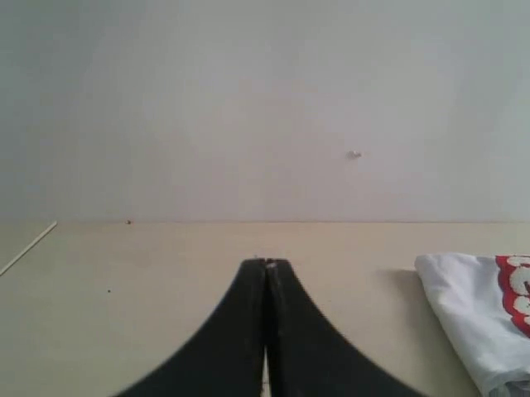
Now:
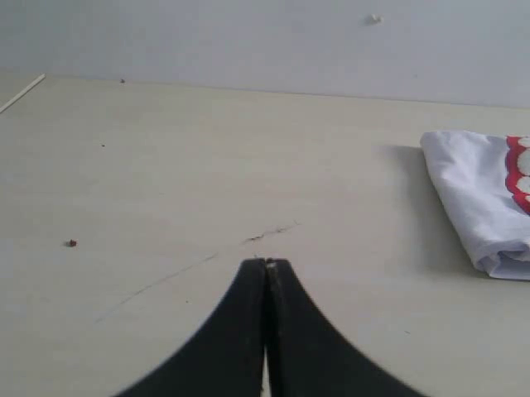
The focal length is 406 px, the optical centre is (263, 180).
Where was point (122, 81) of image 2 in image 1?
[129, 222]
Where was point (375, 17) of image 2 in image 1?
[356, 153]
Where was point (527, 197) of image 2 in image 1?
[525, 318]
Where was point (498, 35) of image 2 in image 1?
[469, 161]
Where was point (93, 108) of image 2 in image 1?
[101, 253]
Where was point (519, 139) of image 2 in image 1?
[508, 258]
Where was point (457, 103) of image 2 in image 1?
[445, 222]
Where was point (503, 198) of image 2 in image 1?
[503, 322]
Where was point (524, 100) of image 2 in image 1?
[508, 215]
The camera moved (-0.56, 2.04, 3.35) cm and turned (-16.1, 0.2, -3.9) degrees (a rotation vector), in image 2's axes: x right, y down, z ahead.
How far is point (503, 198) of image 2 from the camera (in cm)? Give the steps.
In image 1: (503, 322)
Lens distortion: small
With the camera's turn undone = (503, 322) rotated by (16.1, -0.2, 3.9) degrees = (481, 217)
Disparity in x = 481 - 503 = -22 px
Pixels from centre = 481 - 263 = 218 px
Depth = (focal length × move right - pixels from centre × move ahead) / disparity = (406 × (-0.56) - 218 × 3.35) / (-22) = (-227.36 - 730.3) / (-22) = -957.66 / (-22) = 43.5 cm
